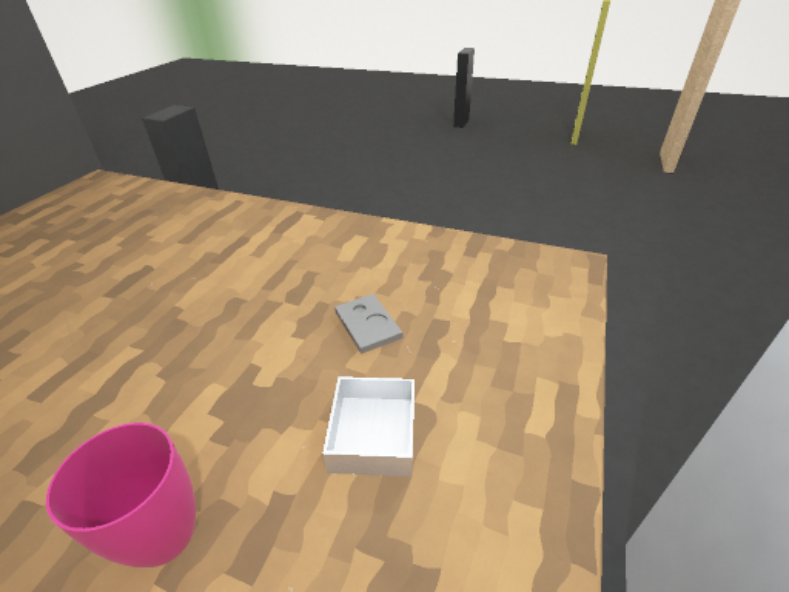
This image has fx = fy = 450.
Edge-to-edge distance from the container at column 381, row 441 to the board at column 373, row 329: 6.0cm
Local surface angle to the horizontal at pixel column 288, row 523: 0 deg
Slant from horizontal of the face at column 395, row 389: 89 deg
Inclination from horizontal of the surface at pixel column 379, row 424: 0 deg
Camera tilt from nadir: 51 deg
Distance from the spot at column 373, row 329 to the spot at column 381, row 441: 14.2cm
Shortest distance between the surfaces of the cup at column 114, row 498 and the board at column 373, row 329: 20.6cm
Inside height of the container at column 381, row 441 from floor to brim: 2.8cm
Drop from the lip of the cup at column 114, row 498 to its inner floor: 9.2cm
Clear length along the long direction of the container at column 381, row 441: 7.7cm
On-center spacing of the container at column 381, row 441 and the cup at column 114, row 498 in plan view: 18.5cm
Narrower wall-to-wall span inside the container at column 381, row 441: 6.8cm
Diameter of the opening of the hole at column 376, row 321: 2.6cm
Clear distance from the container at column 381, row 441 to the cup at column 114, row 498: 9.9cm
